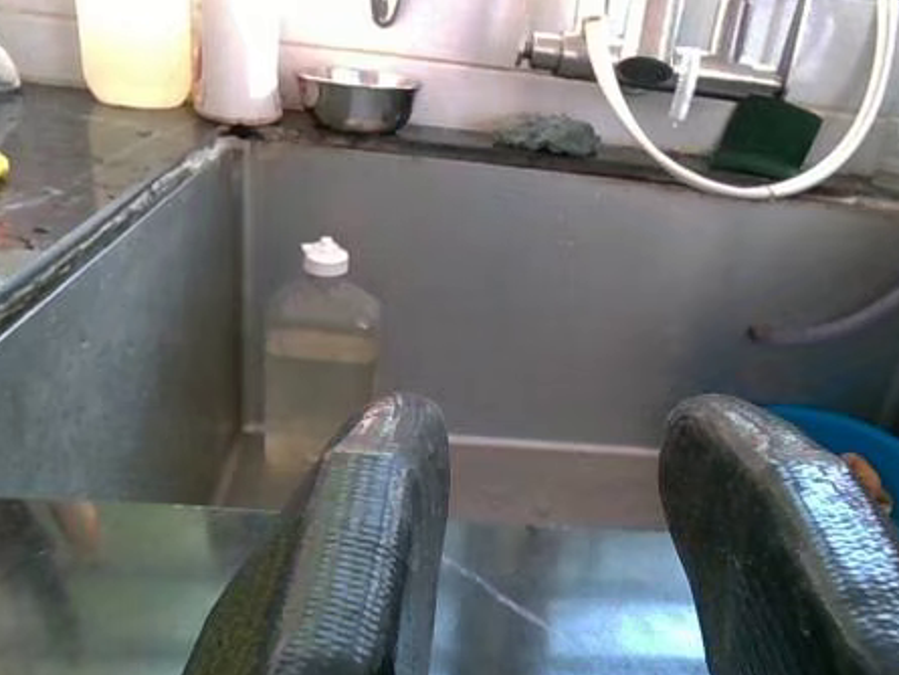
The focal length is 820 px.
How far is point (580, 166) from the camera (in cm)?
55.1
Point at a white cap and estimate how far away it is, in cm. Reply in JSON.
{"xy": [324, 259], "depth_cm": 50.8}
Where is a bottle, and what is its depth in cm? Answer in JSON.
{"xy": [324, 322], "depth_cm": 52.6}
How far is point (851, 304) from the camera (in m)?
0.607
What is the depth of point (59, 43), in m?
0.538
